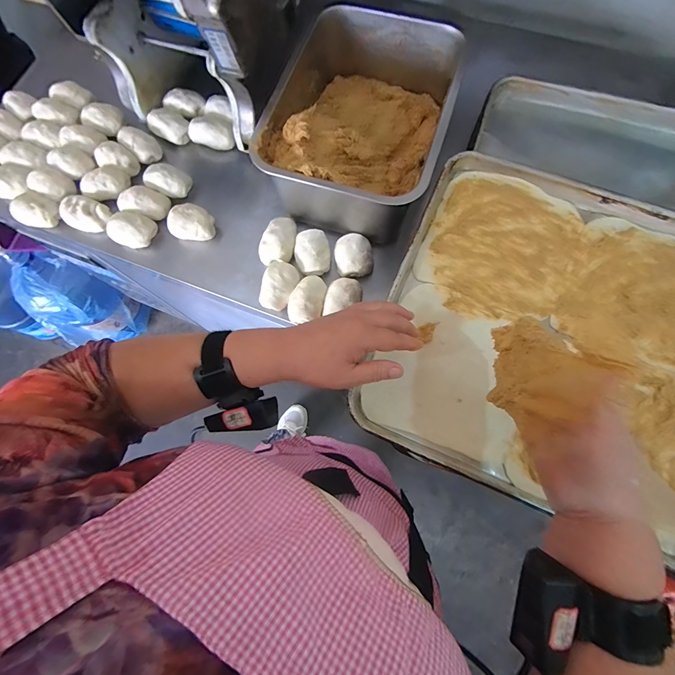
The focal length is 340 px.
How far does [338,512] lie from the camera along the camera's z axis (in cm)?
24.9

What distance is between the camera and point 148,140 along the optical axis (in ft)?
2.163

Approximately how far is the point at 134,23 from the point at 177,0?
0.888ft

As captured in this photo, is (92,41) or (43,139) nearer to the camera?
(92,41)

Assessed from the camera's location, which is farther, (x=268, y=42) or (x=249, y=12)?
(x=268, y=42)

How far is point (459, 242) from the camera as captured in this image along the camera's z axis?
451 millimetres

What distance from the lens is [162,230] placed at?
62.3 cm

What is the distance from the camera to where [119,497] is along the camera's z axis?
0.204m

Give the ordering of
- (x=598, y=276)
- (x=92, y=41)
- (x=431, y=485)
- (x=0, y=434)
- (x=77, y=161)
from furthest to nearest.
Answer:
(x=431, y=485) > (x=77, y=161) > (x=92, y=41) > (x=598, y=276) > (x=0, y=434)

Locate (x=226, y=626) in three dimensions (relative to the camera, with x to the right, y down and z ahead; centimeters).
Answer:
(-5.6, 14.5, 16.9)

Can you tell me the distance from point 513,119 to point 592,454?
513 millimetres

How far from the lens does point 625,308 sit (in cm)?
41.6

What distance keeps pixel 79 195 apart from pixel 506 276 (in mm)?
743

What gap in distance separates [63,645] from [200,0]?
60.6 cm

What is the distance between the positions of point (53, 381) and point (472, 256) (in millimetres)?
466

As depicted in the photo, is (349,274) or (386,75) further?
(386,75)

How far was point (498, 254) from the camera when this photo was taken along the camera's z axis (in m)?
0.446

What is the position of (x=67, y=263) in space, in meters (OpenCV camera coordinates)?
(-0.856, -0.234, 1.062)

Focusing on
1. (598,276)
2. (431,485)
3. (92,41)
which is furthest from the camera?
(431,485)

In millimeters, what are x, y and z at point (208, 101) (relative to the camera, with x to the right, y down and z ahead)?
(-253, -463, 659)

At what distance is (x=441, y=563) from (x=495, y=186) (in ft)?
3.988

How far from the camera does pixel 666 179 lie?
508 millimetres

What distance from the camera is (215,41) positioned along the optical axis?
453 mm
